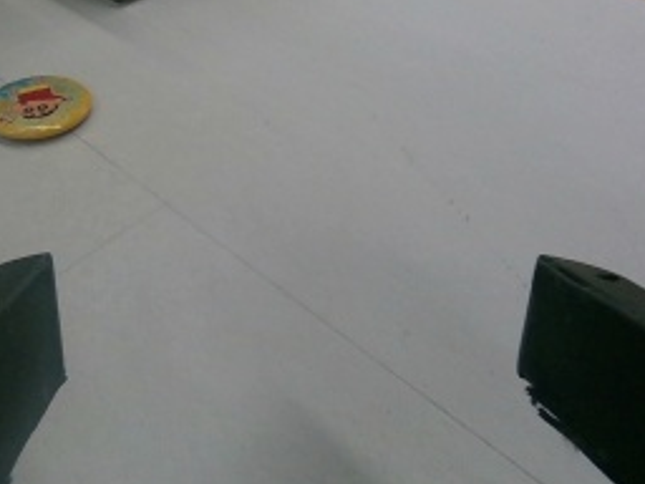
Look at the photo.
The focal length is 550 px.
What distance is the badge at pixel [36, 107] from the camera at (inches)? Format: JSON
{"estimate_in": 8.2}

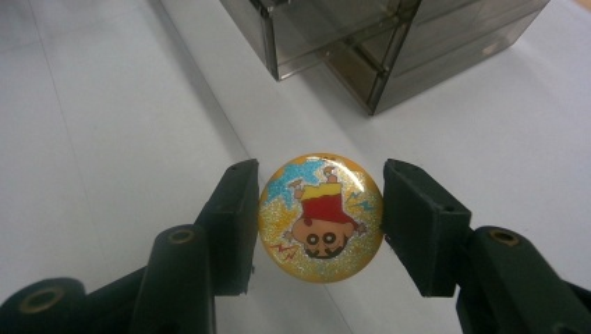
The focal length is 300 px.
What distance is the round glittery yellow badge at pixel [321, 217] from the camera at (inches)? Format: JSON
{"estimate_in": 3.3}

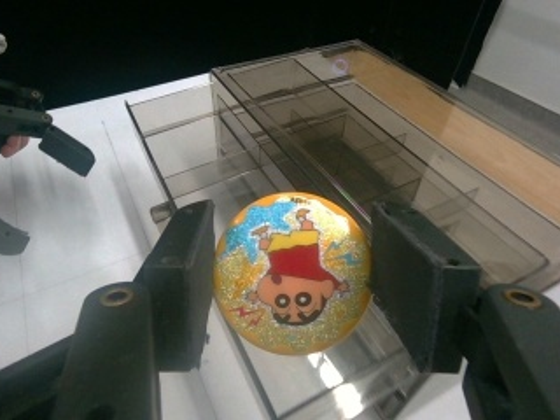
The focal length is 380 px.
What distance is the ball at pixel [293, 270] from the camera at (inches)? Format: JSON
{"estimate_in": 3.3}

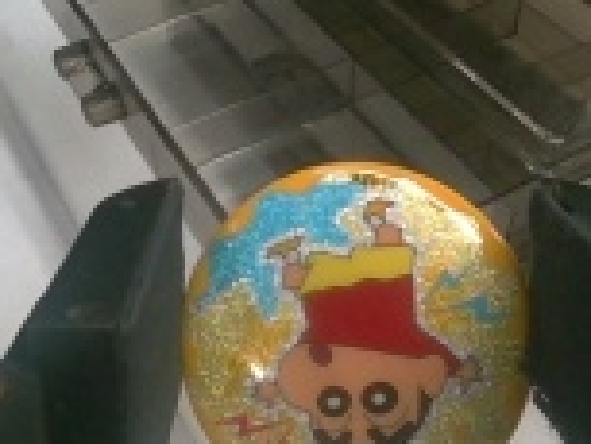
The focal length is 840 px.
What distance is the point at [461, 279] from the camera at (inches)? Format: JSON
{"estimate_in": 3.4}

